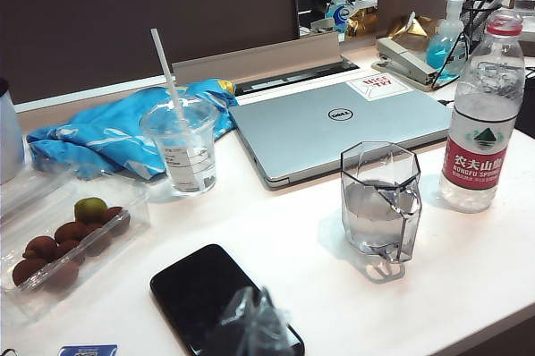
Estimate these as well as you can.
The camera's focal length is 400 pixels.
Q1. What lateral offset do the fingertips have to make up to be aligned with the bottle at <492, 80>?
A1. right: 0.202 m

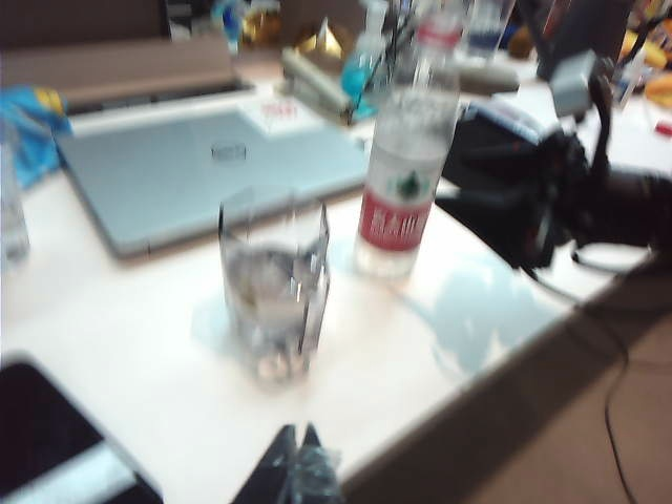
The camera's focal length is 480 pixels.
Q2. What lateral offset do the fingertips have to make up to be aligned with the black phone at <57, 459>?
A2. left: 0.165 m

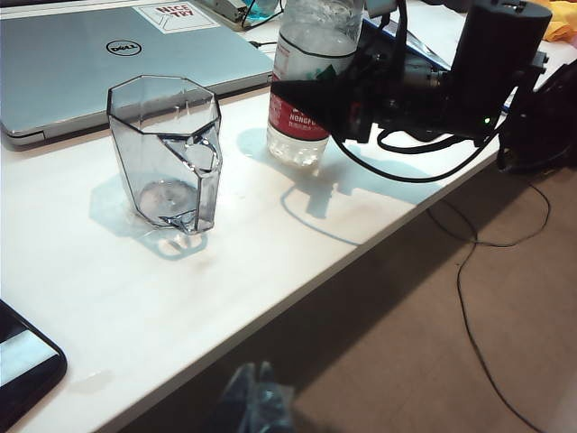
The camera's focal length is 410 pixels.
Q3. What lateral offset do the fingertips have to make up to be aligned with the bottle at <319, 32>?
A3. right: 0.025 m

